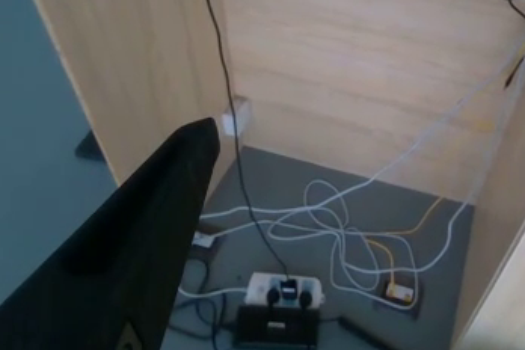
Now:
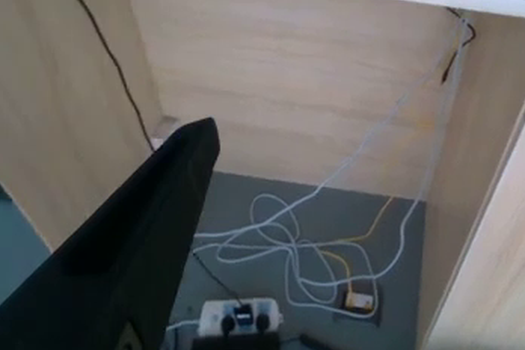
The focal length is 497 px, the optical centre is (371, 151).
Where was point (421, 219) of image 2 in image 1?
[468, 222]
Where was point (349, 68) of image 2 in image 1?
[415, 65]
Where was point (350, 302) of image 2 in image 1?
[391, 292]
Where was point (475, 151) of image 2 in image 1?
out of view
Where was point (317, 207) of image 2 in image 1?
[367, 198]
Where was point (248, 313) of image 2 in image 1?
[293, 288]
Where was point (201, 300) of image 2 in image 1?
[250, 271]
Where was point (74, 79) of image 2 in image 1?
[166, 49]
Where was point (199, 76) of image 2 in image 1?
[273, 60]
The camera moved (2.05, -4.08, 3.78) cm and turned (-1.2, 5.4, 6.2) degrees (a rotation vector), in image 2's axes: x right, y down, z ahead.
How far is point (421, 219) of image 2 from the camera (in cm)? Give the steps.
In image 1: (468, 222)
Lens distortion: small
Without the rotation = (468, 222) rotated by (1.2, -5.4, -6.2) degrees = (426, 202)
Parallax in y = 202 - 219 = -17 px
Pixels from centre = 202 - 151 = 51 px
Depth = (focal length * move down - pixels from centre * move ahead) / parallax = (497 * (-4.08) - 51 * 3.78) / (-17) = (-2027.76 - 192.78) / (-17) = -2220.54 / (-17) = 130.6 cm
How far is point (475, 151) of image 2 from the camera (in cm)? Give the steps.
In image 1: out of view, so can't triangulate
Estimated depth: about 75.0 cm
